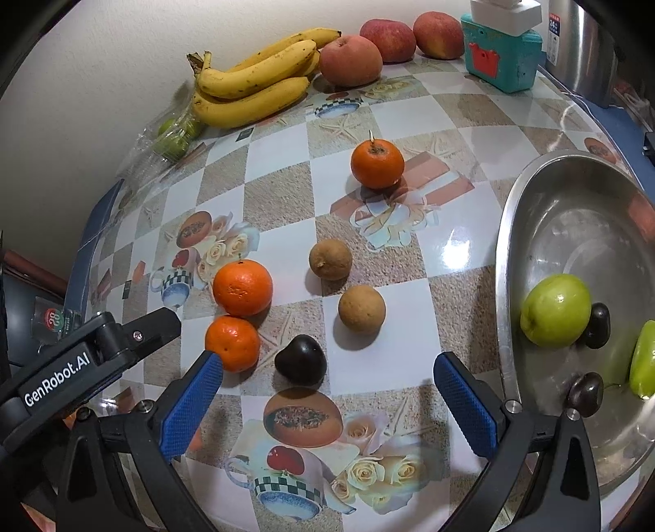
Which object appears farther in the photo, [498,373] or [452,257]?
[452,257]

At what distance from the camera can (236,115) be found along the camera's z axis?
9.43 inches

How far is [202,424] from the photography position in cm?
15.5

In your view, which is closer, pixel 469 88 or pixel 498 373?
pixel 498 373

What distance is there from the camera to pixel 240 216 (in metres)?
0.20

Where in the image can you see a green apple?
(555, 310)

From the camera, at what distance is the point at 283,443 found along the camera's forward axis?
13.3 cm

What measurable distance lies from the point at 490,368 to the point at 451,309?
4.2 centimetres

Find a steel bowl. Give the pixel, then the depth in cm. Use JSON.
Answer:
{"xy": [507, 229], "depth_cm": 10.1}

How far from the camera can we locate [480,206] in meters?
0.14

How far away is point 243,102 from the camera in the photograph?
0.757ft

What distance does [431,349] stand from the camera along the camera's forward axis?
0.13 m

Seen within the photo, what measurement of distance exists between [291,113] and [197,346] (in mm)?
255

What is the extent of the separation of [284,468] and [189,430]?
0.295 feet

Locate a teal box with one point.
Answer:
(501, 57)

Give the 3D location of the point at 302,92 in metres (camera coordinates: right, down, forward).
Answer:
(-0.027, -0.216, 0.227)

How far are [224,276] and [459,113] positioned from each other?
0.24m

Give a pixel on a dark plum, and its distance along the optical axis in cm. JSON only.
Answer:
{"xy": [300, 360], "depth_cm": 12.7}

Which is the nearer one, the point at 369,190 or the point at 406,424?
the point at 406,424

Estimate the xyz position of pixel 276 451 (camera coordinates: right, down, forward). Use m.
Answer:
(-0.032, 0.109, 0.132)

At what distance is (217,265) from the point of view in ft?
0.64
